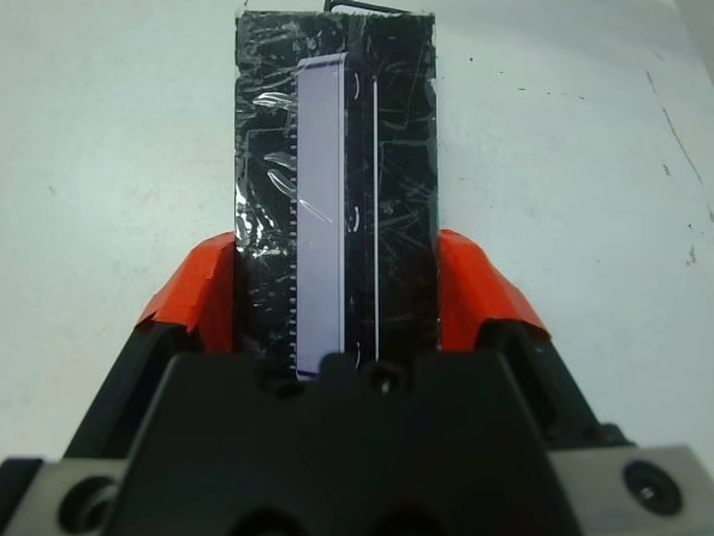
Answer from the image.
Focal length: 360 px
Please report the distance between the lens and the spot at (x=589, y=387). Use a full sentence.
The spot at (x=589, y=387) has a depth from the camera of 142 mm.
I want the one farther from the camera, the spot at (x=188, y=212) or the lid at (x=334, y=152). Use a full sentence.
Out of the spot at (x=188, y=212) and the lid at (x=334, y=152), the one further from the camera is the spot at (x=188, y=212).
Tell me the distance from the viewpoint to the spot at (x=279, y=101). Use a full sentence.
From the viewpoint of this photo, the spot at (x=279, y=101) is 115 mm away.
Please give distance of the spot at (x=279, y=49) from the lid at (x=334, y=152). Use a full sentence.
A string stretched from the spot at (x=279, y=49) to the lid at (x=334, y=152) would measure 39 mm.
